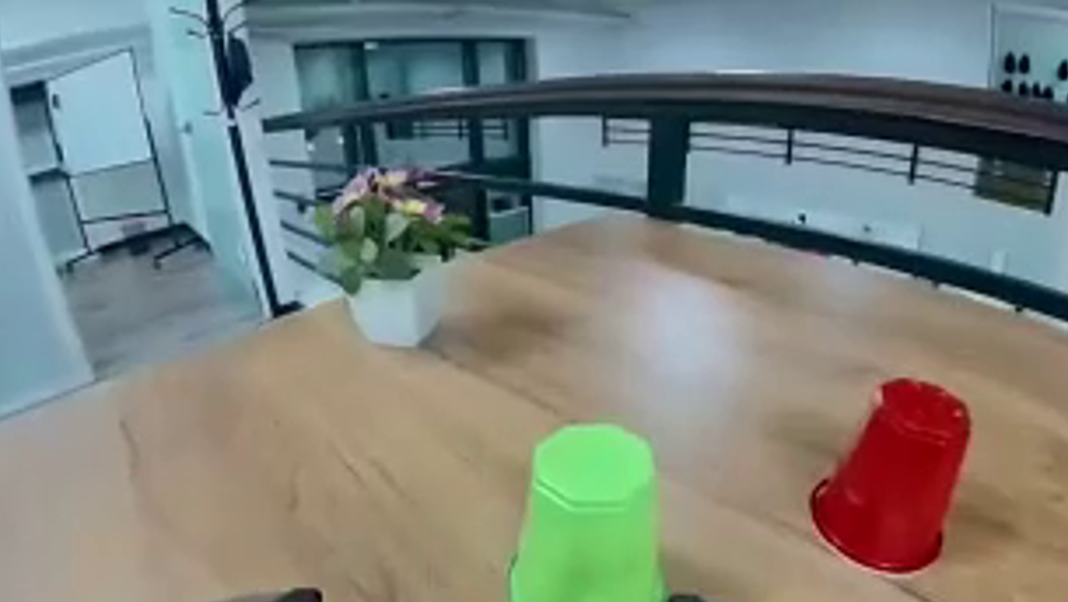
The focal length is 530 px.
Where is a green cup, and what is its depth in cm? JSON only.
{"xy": [590, 540], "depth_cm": 18.6}
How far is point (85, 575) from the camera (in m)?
0.242
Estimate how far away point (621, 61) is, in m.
6.166
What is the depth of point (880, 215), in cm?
468.0
